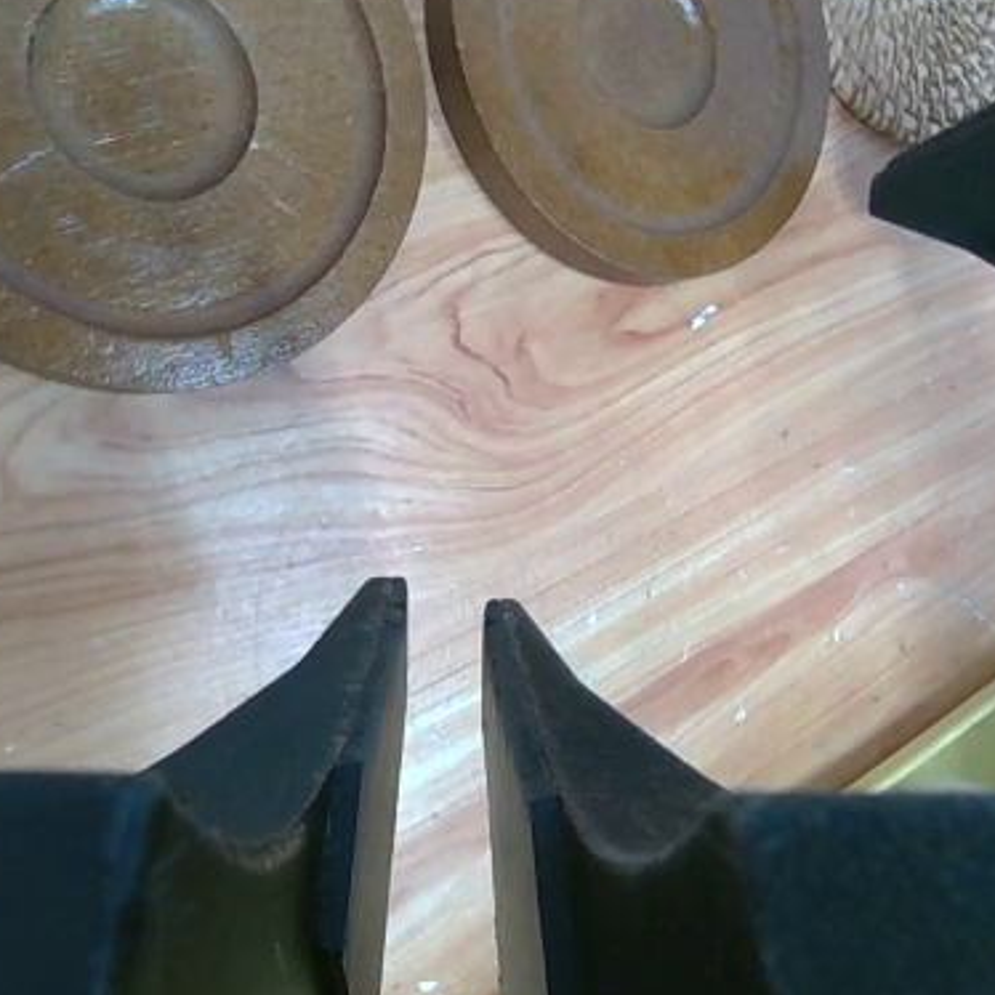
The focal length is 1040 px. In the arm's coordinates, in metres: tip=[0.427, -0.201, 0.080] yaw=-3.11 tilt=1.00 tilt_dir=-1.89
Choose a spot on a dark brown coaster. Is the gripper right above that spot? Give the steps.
Dark brown coaster: pixel (105, 70)
Where the gripper would land: (286, 579)
Gap right in the image ≈ -0.040 m
Gap up in the image ≈ 0.090 m
Image right, in the arm's axes = (cos(yaw), sin(yaw)) = (cos(-3.11), sin(-3.11)) = (-1.000, -0.032)
Image up, in the arm's axes = (-sin(yaw), cos(yaw)) = (0.032, -1.000)
Move = gap right × image right + gap up × image up = -0.040 × (-1.000, -0.032) + 0.090 × (0.032, -1.000) = (0.043, -0.089) m
New position = tip + move = (0.427, -0.201) + (0.043, -0.089) = (0.470, -0.290) m
Distance to move = √(0.043² + (-0.089)²) = 0.099 m
Lined up (within 0.02 m)? 0.099 ≥ 0.02, so no
